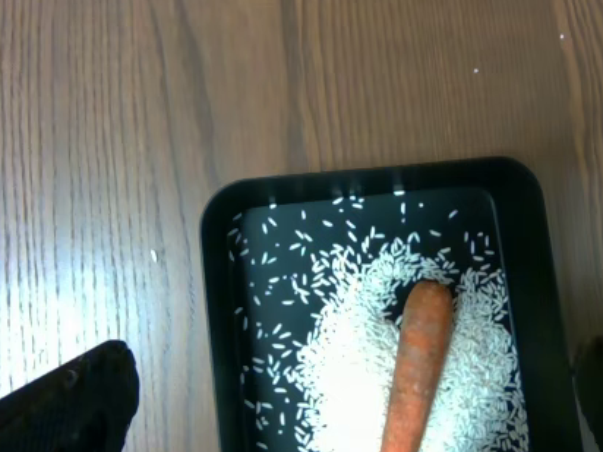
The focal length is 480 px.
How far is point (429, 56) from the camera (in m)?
0.313
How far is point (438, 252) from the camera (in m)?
0.293
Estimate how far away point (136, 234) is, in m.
0.267
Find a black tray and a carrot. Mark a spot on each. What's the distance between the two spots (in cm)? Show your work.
Black tray: at (493, 180), depth ≈ 29.4 cm
Carrot: at (429, 304), depth ≈ 26.5 cm
Difference in the image plane ≈ 8.3 cm
Depth difference = 29.4 − 26.5 = 2.9 cm
Distance = √(difference in the image plane² + depth difference²) = √(8.3² + 2.9²) = 8.8 cm
